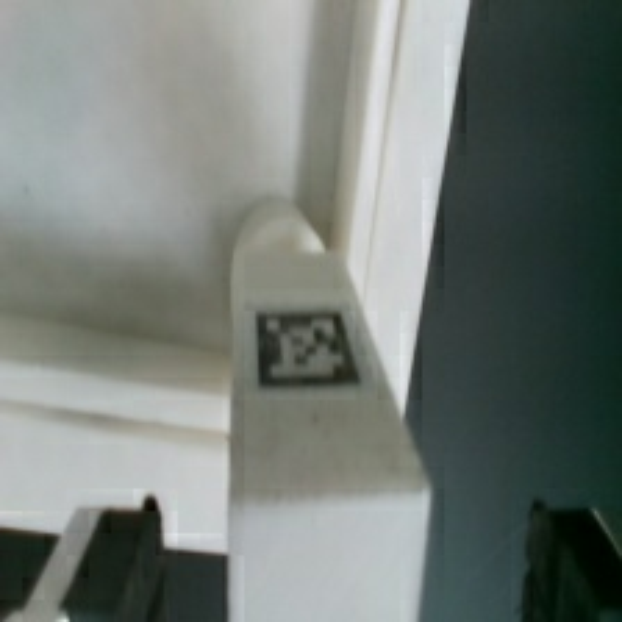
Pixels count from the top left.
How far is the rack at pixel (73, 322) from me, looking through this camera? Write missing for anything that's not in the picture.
missing
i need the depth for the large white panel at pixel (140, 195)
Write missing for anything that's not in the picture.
About 14.8 cm.
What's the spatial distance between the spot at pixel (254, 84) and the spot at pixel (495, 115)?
About 9.7 cm.
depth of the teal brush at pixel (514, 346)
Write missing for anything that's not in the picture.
missing
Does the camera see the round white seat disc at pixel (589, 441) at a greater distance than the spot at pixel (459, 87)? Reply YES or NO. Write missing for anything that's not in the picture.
missing
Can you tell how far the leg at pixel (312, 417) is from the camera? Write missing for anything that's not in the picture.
About 7.6 cm.
